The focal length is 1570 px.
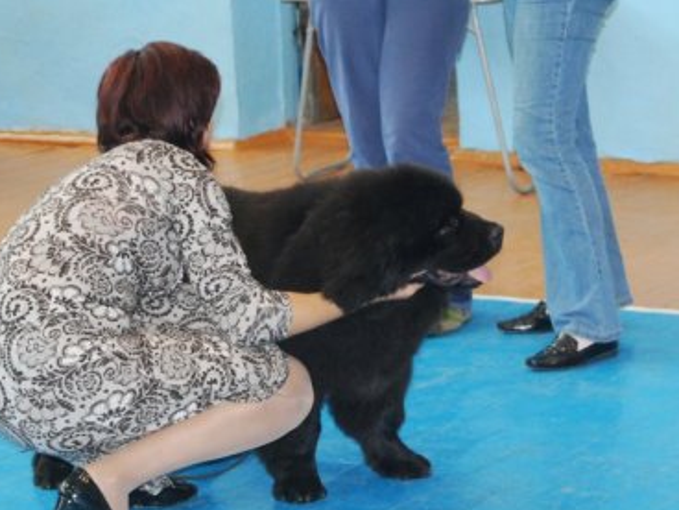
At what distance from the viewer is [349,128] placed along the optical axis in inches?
165

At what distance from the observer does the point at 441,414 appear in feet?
11.8

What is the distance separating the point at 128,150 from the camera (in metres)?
2.78

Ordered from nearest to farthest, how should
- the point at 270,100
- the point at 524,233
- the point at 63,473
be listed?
1. the point at 63,473
2. the point at 524,233
3. the point at 270,100

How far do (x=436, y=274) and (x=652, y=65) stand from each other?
3.55m

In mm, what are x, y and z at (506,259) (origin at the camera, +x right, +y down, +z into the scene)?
(535, 15, 5017)

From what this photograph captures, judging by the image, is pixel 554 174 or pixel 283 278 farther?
pixel 554 174

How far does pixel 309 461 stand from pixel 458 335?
1.18 metres

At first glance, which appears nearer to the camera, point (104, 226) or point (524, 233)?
point (104, 226)

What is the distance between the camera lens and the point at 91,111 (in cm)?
765

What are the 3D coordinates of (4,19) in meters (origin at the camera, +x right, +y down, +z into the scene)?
(-1.64, -1.16, 7.77)

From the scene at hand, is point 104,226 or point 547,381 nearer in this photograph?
point 104,226

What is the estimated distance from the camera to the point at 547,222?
12.7 ft

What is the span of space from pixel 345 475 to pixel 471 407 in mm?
491

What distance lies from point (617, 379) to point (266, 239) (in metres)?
1.15

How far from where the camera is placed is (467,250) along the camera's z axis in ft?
9.80

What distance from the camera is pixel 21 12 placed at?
7.71 meters

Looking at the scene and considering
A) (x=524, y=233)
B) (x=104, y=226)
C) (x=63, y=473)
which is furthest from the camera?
(x=524, y=233)

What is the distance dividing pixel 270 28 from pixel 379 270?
15.6ft

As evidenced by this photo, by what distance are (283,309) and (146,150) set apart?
0.37m

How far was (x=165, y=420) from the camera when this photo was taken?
2.80 meters

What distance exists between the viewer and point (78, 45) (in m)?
7.61

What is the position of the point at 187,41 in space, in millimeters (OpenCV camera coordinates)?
(-705, -988, 7296)
